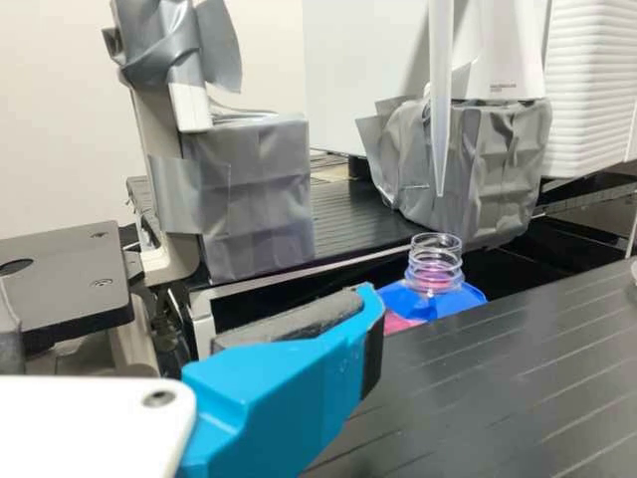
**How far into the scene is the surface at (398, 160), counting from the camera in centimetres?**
About 46.3 centimeters.

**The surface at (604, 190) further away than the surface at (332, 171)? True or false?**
False.

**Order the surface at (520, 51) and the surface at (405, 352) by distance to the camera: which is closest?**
The surface at (405, 352).

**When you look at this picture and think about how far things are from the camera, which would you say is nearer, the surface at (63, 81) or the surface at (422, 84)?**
The surface at (422, 84).

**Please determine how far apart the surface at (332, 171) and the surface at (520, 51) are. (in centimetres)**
About 40.7 centimeters.

